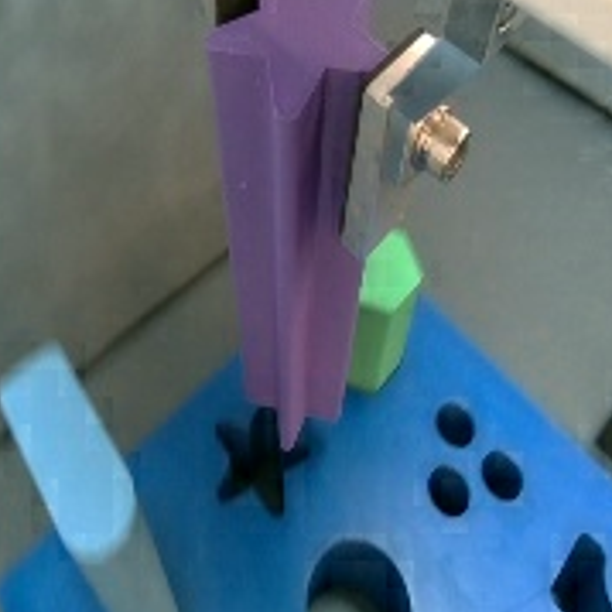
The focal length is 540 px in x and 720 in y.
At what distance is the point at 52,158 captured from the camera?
30.4 cm

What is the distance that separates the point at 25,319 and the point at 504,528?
10.48 inches

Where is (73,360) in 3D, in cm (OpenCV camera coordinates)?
(-14.3, 2.5, 32.0)

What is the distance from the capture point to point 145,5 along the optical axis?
0.328 m

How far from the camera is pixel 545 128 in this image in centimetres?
46.1

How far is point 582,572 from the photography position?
0.840 ft

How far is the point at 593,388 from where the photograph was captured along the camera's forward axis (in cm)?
34.3

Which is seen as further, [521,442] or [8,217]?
[8,217]

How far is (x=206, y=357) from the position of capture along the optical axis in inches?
13.27

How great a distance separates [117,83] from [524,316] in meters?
0.287

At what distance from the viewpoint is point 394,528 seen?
24.3 centimetres

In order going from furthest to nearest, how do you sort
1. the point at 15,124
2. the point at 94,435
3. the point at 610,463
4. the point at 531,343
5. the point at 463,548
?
the point at 531,343 → the point at 610,463 → the point at 15,124 → the point at 463,548 → the point at 94,435

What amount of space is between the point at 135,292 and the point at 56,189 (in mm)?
68

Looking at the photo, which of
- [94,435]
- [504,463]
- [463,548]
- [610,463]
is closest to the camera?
[94,435]

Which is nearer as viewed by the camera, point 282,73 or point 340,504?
point 282,73

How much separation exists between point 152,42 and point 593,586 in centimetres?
32.4

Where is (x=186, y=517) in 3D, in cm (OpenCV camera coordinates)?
(-5.4, 7.1, 23.9)

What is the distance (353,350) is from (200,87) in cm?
18.4

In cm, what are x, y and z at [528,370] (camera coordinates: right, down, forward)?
(13.8, 3.0, 34.6)

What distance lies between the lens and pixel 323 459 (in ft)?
0.840

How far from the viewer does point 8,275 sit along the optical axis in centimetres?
29.6

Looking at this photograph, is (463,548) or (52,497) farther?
(463,548)

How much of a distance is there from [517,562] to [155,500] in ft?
0.522
